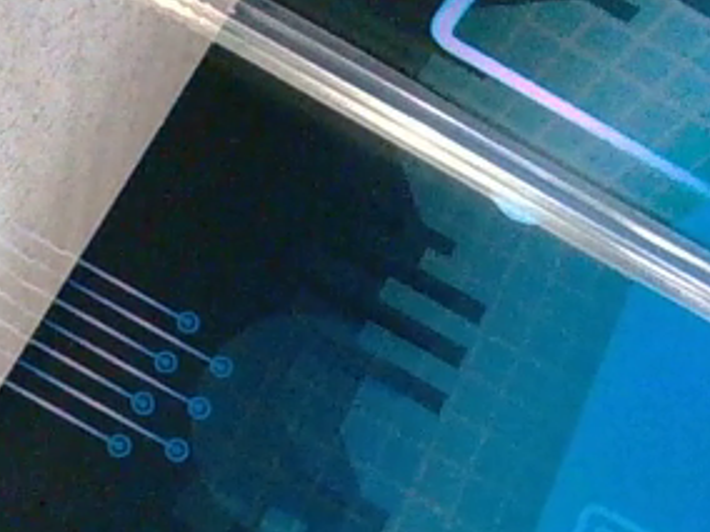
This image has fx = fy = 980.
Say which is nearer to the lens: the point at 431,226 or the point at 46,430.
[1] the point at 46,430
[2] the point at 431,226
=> 1
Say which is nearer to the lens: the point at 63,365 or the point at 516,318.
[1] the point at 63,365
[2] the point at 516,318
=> 1
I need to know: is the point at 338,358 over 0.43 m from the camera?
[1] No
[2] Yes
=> 2
